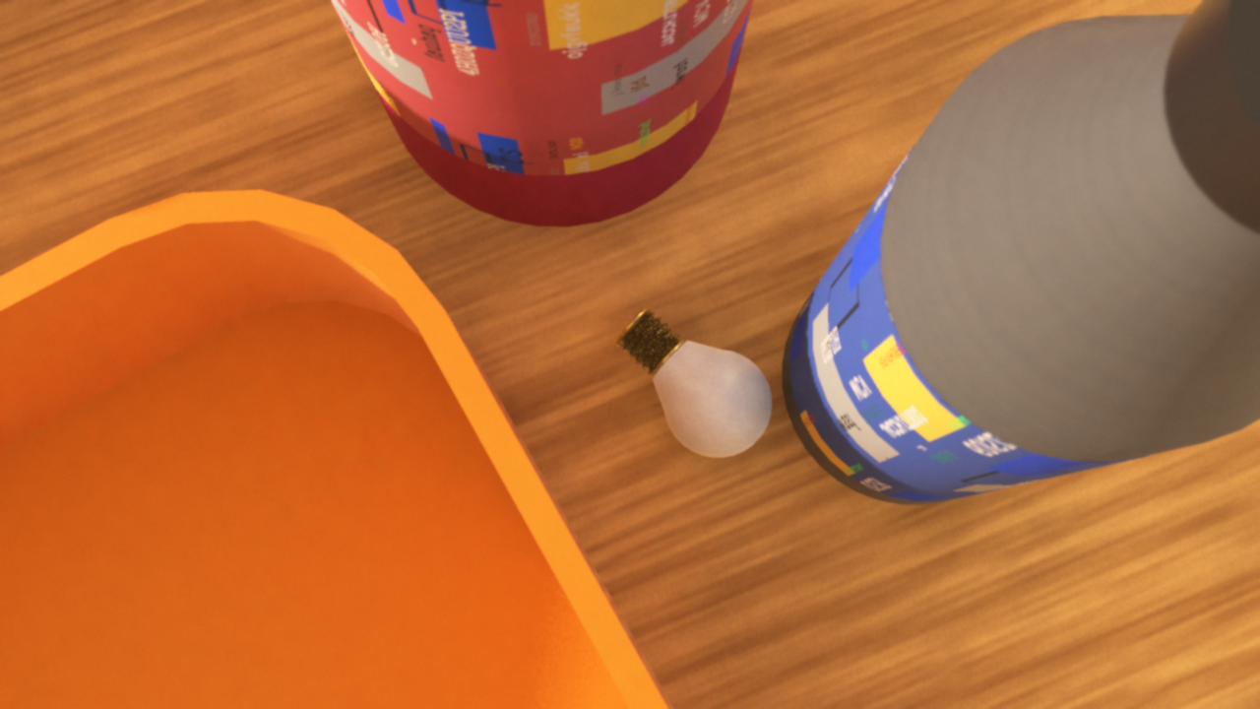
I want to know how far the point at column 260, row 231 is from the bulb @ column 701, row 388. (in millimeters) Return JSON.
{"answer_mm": 98}

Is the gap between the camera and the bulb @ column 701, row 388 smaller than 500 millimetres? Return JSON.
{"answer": true}

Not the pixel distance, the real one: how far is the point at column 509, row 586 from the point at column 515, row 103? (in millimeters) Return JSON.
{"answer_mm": 116}

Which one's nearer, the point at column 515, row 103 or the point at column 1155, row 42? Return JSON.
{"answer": "point at column 1155, row 42"}

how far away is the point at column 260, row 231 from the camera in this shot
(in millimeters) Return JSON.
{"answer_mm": 238}

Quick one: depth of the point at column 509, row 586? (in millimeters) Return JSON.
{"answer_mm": 286}

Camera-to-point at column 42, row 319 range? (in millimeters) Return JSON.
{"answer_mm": 239}

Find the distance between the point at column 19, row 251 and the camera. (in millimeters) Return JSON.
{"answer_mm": 301}

